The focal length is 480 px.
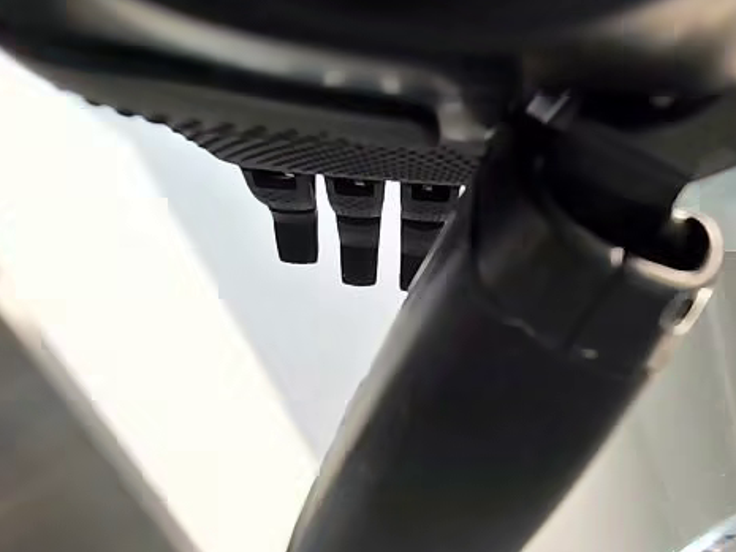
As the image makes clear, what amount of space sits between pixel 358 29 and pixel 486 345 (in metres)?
0.037

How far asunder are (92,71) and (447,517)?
6.8 cm

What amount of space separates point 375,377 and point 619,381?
0.033 metres

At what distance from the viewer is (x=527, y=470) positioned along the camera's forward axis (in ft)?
0.202

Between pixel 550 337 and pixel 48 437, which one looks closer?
pixel 550 337

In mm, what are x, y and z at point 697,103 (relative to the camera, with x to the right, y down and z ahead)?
(37, -19, 49)

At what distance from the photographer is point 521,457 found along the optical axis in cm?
6.1

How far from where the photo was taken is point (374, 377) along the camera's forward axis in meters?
0.070

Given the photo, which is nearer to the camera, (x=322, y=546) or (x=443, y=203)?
(x=322, y=546)

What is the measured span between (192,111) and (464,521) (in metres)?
0.064

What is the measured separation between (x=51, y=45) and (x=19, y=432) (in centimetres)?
31.1

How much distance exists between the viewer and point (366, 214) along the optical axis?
0.475ft

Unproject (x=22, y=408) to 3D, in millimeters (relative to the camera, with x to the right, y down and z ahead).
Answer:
(-189, 74, 298)

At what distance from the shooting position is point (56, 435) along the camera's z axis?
304mm

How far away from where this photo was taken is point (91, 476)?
309 mm

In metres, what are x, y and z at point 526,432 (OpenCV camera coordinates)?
(0.021, 0.020, 0.060)

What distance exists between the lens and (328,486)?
7.4cm

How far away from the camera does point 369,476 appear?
6.8cm

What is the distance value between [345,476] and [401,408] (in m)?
0.016

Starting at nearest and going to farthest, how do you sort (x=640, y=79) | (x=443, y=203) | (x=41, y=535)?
(x=640, y=79), (x=443, y=203), (x=41, y=535)

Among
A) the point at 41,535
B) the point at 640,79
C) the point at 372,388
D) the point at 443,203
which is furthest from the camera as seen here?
the point at 41,535

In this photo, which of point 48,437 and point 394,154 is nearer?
point 394,154

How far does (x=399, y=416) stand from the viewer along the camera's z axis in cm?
6.4
